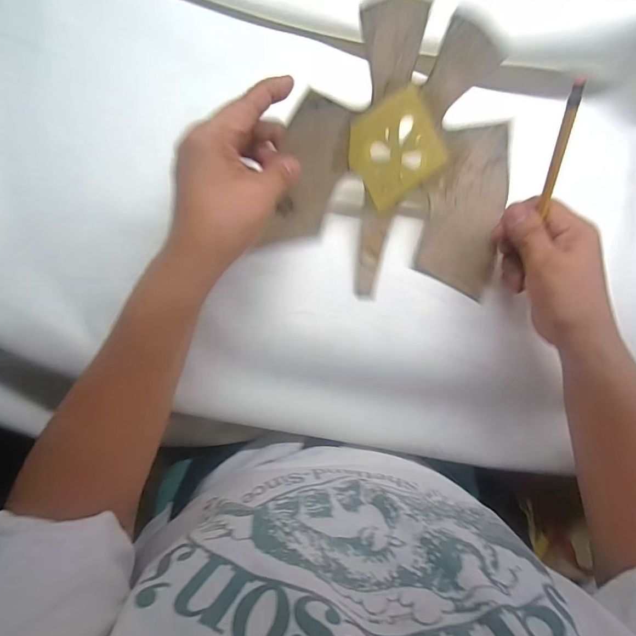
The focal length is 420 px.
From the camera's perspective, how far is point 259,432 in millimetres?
427

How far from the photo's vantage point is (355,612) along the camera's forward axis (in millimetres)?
214

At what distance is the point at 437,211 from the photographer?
363 millimetres

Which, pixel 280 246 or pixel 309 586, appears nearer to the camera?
pixel 309 586

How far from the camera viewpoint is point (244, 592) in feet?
0.692

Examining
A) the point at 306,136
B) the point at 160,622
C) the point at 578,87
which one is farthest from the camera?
the point at 306,136

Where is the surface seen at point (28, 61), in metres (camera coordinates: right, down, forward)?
(-0.249, -0.221, 0.369)

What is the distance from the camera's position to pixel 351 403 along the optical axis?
1.267ft

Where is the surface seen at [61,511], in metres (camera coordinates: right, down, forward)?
(-0.160, 0.121, 0.259)

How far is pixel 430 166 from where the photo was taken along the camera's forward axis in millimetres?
347

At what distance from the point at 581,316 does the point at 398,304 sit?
5.66 inches

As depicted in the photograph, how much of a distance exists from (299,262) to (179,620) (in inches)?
10.38

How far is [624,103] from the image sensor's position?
39.7cm

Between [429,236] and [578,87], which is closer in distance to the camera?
[578,87]

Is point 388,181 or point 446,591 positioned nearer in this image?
point 446,591

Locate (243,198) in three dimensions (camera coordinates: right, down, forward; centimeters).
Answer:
(-4.6, -7.5, 26.4)

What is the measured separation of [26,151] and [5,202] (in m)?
0.049

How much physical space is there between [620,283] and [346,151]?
12.10 inches

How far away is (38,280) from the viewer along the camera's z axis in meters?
0.349

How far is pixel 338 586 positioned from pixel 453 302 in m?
0.252

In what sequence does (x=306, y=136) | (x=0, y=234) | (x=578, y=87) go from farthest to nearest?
(x=0, y=234) > (x=306, y=136) > (x=578, y=87)

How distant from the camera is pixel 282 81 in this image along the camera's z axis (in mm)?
288

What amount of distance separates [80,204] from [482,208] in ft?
1.149
